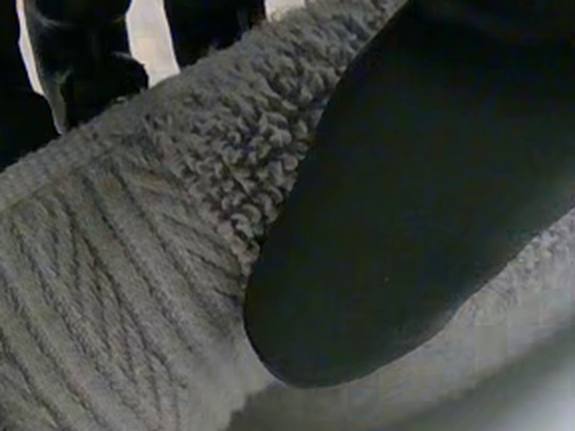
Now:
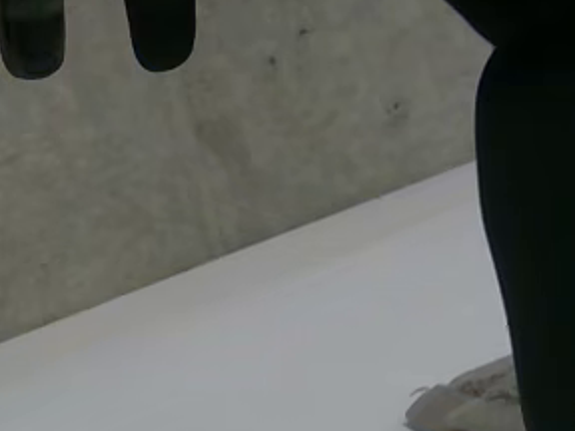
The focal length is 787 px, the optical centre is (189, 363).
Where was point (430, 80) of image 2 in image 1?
out of view
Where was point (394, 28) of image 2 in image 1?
out of view
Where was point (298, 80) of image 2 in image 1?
out of view
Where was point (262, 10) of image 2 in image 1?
out of view
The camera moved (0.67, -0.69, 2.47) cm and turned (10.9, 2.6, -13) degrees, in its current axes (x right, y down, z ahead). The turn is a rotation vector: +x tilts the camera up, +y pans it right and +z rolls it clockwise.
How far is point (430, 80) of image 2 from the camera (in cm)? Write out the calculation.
In image 1: out of view, so can't triangulate
Depth ≈ 76.3 cm
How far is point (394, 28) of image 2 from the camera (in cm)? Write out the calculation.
In image 1: out of view, so can't triangulate
Depth ≈ 73.9 cm
